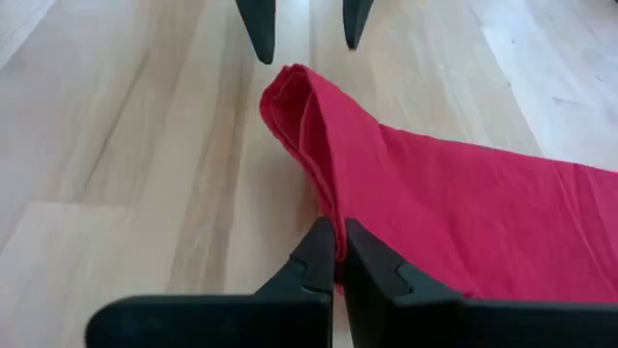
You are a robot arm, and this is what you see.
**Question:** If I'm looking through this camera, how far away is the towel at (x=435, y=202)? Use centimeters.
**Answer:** Roughly 18.7 centimeters from the viewpoint.

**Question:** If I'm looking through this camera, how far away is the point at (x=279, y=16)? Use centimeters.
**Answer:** Roughly 26.0 centimeters from the viewpoint.

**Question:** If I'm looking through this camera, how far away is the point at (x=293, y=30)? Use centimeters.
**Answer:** Roughly 25.4 centimeters from the viewpoint.

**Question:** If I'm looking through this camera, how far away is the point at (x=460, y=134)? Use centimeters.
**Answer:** Roughly 23.5 centimeters from the viewpoint.

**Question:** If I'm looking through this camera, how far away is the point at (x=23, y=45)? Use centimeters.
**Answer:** Roughly 18.8 centimeters from the viewpoint.

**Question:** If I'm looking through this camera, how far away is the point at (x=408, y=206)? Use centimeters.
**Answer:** Roughly 17.9 centimeters from the viewpoint.

